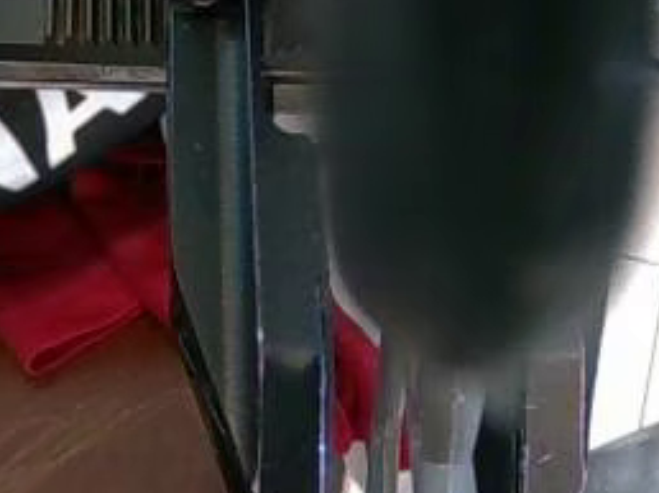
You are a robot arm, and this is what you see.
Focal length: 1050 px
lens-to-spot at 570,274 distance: 65 mm.
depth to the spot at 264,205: 120 mm.
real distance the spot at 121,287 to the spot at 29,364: 41 mm.
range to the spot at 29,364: 349 mm.
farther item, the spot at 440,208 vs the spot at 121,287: The spot at 121,287.
